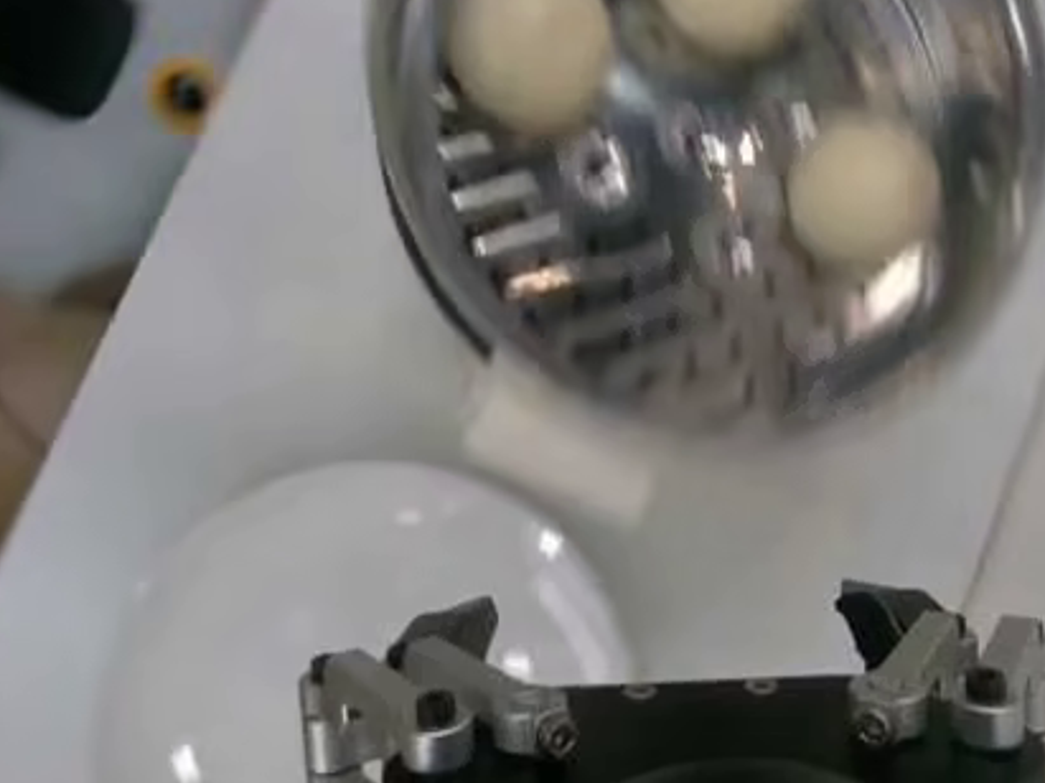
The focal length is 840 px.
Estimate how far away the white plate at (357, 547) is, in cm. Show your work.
True span ~ 29.2 cm
Edges: (97, 769), (552, 526)
Apparent span = sqrt((552 - 97)**2 + (769 - 526)**2) = 516 px
Depth = focal length * true span / apparent span = 840 * 29.2 / 516 = 47.5 cm
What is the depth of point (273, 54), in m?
0.504
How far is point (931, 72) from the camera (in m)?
0.438
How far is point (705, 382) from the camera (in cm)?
41.6
